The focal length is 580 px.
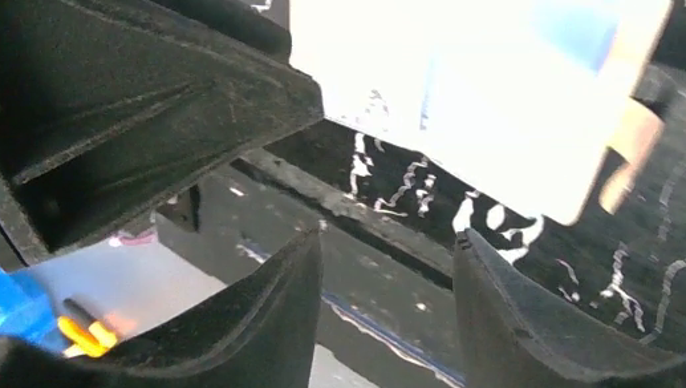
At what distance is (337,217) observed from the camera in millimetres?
349

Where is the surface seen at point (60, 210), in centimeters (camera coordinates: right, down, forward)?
(-6.7, 0.4, 14.4)

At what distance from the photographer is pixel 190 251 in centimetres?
48.1

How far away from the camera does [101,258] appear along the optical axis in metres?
0.607

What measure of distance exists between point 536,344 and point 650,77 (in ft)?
0.526

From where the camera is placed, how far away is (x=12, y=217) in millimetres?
128

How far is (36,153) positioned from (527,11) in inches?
6.47

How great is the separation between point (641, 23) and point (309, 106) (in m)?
0.118

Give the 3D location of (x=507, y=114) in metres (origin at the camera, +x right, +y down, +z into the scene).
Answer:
(0.067, -0.032, 0.229)

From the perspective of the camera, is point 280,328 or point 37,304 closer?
point 280,328

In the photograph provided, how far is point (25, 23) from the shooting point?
0.119 metres

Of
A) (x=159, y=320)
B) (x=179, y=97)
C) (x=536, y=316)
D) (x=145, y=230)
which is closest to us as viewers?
(x=536, y=316)

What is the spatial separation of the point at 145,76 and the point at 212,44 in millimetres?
17

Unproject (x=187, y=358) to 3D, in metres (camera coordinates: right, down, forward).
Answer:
(-0.018, 0.019, 0.070)

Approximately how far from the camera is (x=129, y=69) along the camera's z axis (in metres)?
0.133

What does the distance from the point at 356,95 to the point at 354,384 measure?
240 millimetres

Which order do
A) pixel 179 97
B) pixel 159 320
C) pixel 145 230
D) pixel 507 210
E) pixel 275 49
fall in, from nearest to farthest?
pixel 179 97 → pixel 275 49 → pixel 507 210 → pixel 145 230 → pixel 159 320

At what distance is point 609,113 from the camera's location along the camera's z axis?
204 millimetres

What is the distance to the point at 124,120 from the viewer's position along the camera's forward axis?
0.136 m

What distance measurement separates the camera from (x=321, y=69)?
281mm

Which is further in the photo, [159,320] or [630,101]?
[159,320]

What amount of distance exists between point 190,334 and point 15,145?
7.5 cm

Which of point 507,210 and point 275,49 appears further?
point 507,210
